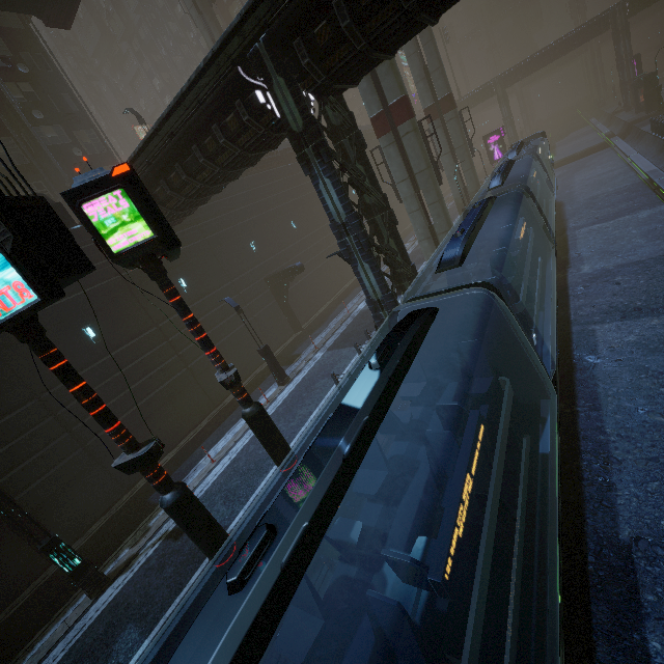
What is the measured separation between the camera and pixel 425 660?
9.12ft

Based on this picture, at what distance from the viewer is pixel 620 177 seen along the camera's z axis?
25953 millimetres

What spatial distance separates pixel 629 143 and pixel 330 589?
155 ft

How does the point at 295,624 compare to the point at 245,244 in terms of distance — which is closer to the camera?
the point at 295,624

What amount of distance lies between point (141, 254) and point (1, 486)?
1350 cm

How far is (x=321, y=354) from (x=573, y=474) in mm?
13649

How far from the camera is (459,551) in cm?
290

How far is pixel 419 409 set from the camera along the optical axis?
6324 millimetres

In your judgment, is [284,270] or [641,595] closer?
[641,595]

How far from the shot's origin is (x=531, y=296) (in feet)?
34.9

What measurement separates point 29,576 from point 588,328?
943 inches

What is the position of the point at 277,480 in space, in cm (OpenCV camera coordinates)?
(-191, 521, 1162)

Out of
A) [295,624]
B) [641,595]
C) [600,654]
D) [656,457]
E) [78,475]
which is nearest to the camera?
[295,624]

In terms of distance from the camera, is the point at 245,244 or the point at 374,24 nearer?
the point at 374,24

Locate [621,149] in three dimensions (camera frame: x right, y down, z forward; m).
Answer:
(26.37, -16.56, 30.19)

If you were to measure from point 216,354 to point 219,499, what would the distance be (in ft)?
24.5

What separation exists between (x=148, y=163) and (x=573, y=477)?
1758 cm

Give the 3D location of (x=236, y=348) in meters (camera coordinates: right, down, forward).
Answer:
(-6.42, 1.08, 22.22)

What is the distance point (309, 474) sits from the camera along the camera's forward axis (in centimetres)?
321

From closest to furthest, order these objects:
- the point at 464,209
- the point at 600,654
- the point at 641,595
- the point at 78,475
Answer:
the point at 600,654 → the point at 641,595 → the point at 78,475 → the point at 464,209

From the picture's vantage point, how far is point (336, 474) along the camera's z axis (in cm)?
317

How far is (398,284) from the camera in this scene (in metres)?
14.4

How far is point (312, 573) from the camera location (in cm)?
802
